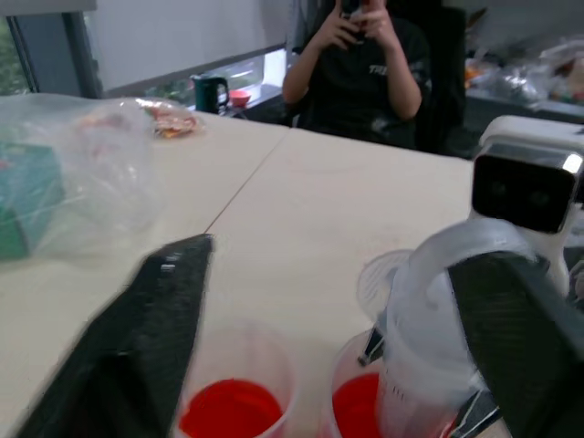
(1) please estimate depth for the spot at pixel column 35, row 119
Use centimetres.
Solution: The depth is 42.0 cm.
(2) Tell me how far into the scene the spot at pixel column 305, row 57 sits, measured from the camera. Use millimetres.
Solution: It's about 1069 mm away.
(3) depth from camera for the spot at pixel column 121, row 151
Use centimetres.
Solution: Its depth is about 44.4 cm.
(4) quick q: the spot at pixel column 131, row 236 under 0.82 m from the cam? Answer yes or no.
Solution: yes
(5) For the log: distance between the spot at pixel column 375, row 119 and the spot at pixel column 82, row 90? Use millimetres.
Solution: Straight line: 802 mm.
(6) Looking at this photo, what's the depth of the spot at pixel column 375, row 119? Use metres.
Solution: 1.075 m, roughly.
